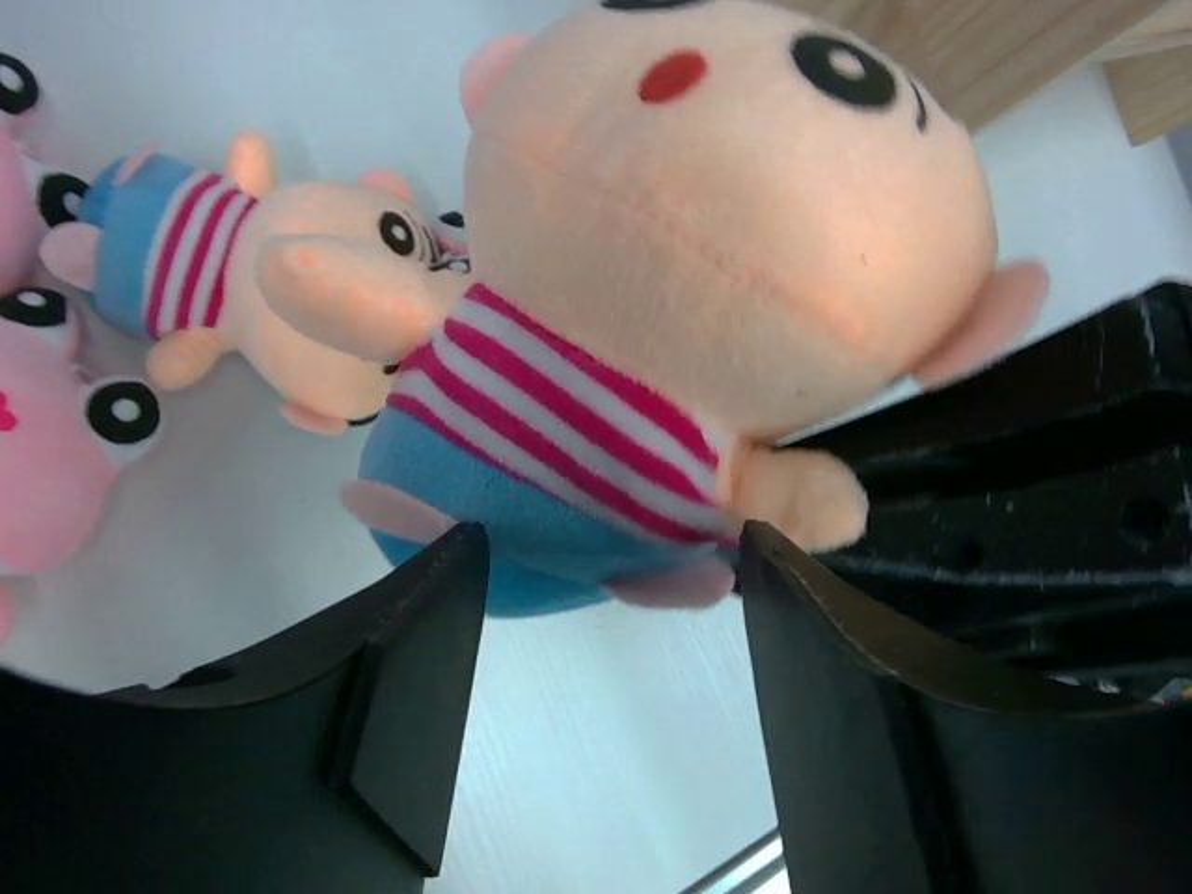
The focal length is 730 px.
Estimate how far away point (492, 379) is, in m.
0.14
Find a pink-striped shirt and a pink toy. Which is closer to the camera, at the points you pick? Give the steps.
Pink-striped shirt: at (507, 390), depth: about 14.4 cm
Pink toy: at (71, 429), depth: about 30.0 cm
Compare the depths: 14.4 < 30.0
Answer: pink-striped shirt
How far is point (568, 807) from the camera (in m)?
0.42
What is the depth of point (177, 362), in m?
0.33
